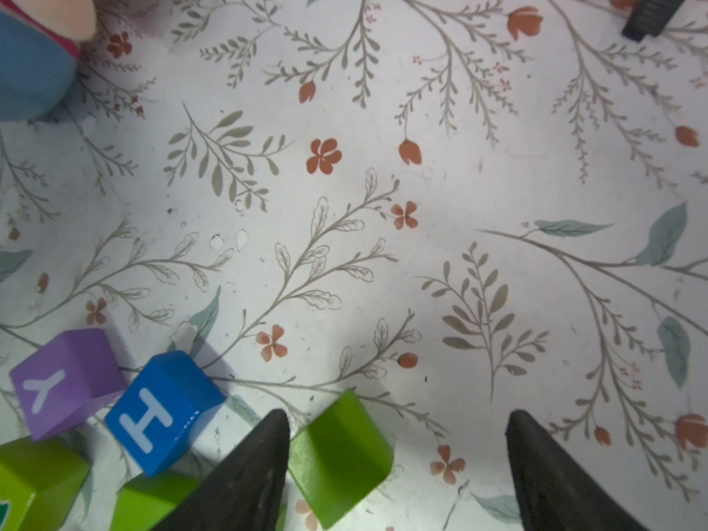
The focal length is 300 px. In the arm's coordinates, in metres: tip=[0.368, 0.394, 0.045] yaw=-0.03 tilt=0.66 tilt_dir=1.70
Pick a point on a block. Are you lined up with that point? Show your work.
Block: at (159, 415)
Spot straight below the gripper: (406, 410)
Gap right in the picture: about -0.093 m
Gap up in the picture: about -0.002 m
Picture right, in the arm's axes = (cos(yaw), sin(yaw)) = (cos(-0.03), sin(-0.03)) = (1.000, -0.030)
Picture up, in the arm's axes = (-sin(yaw), cos(yaw)) = (0.030, 1.000)
Move = gap right * picture right + gap up * picture up = -0.093 * (1.000, -0.030) + (-0.002) * (0.030, 1.000) = (-0.093, 0.001) m
New position = tip + move = (0.368, 0.394) + (-0.093, 0.001) = (0.275, 0.395) m
Length of the move = sqrt((-0.093)^2 + 0.001^2) = 0.093 m
Lined up (within 0.02 m)? 0.093 >= 0.02, so no
